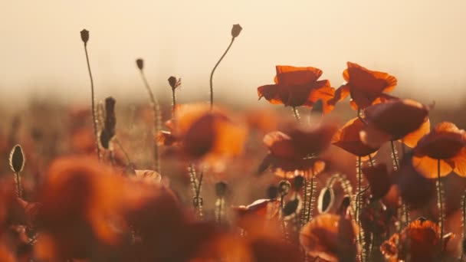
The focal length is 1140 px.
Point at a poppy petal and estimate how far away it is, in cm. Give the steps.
Position in the image: (296, 75)
Edge pixels: (275, 77), (321, 73)
Apparent size = sqrt((321 - 275)**2 + (77 - 73)**2) = 46 px
True size ~ 3.9 cm
Depth = focal length * true size / apparent size = 1140 * 3.9 / 46 = 96.7 cm
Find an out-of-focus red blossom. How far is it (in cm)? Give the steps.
Position in the image: (207, 134)
Edge pixels: (174, 122), (243, 146)
Apparent size = sqrt((243 - 174)**2 + (146 - 122)**2) = 73 px
True size ~ 4.7 cm
Depth = focal length * true size / apparent size = 1140 * 4.7 / 73 = 73.4 cm
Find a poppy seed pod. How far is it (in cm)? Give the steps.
Position in the image: (17, 158)
Edge pixels: (17, 145), (17, 172)
Apparent size = 172 - 145 = 27 px
True size ~ 2.2 cm
Depth = focal length * true size / apparent size = 1140 * 2.2 / 27 = 92.9 cm
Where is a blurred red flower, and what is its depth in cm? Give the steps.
Position in the image: (298, 87)
Edge pixels: (257, 87), (334, 90)
Apparent size = sqrt((334 - 257)**2 + (90 - 87)**2) = 77 px
True size ~ 6.4 cm
Depth = focal length * true size / apparent size = 1140 * 6.4 / 77 = 94.8 cm
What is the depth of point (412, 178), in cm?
78.6
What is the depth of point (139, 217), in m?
0.640
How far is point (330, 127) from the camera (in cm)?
81.6
